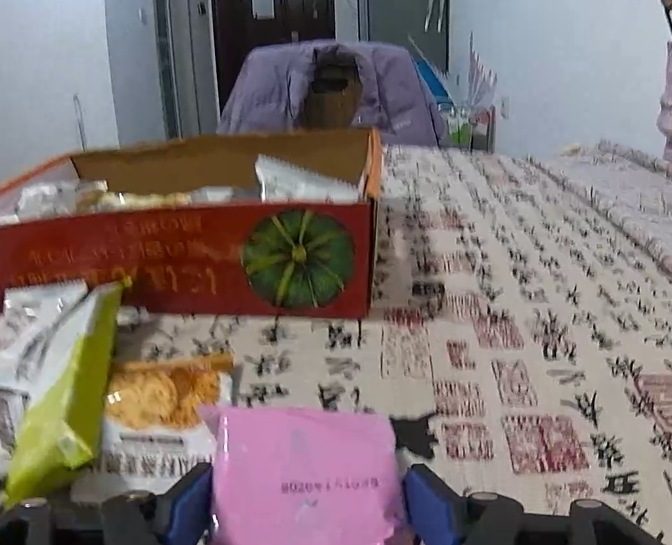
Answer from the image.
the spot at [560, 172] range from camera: 59 cm.
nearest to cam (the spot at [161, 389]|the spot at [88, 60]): The spot at [161, 389].
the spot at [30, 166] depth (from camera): 263 cm.
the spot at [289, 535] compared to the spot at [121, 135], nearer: The spot at [289, 535].
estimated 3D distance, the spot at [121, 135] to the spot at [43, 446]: 296 cm.
